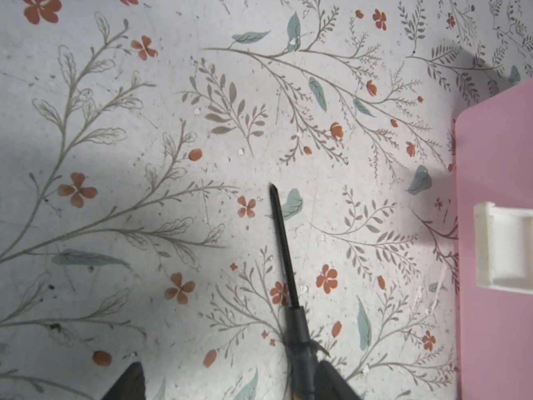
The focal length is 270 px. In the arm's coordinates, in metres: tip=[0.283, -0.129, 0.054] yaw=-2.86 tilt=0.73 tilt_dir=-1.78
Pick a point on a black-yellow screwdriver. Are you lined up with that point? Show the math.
Black-yellow screwdriver: pixel (299, 345)
Going straight down, the gripper lands at: (191, 347)
Offset right in the picture ≈ 0.056 m
Offset up in the picture ≈ -0.003 m
Picture right, in the arm's axes = (cos(yaw), sin(yaw)) = (cos(-2.86), sin(-2.86)) = (-0.961, -0.278)
Picture up, in the arm's axes = (-sin(yaw), cos(yaw)) = (0.278, -0.961)
Move = offset right × picture right + offset up × picture up = 0.056 × (-0.961, -0.278) + (-0.003) × (0.278, -0.961) = (-0.055, -0.013) m
New position = tip + move = (0.283, -0.129) + (-0.055, -0.013) = (0.228, -0.142) m
Distance to move = √((-0.055)² + (-0.013)²) = 0.057 m
Lined up (within 0.02 m)? 0.057 ≥ 0.02, so no
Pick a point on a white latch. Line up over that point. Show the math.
White latch: pixel (512, 230)
Going straight down, the gripper lands at: (191, 347)
Offset right in the picture ≈ 0.188 m
Offset up in the picture ≈ 0.057 m
Picture right, in the arm's axes = (cos(yaw), sin(yaw)) = (cos(-2.86), sin(-2.86)) = (-0.961, -0.278)
Picture up, in the arm's axes = (-sin(yaw), cos(yaw)) = (0.278, -0.961)
Move = offset right × picture right + offset up × picture up = 0.188 × (-0.961, -0.278) + 0.057 × (0.278, -0.961) = (-0.165, -0.107) m
New position = tip + move = (0.283, -0.129) + (-0.165, -0.107) = (0.118, -0.236) m
Distance to move = √((-0.165)² + (-0.107)²) = 0.197 m
Lined up before the move (within 0.02 m)? 0.197 ≥ 0.02, so no
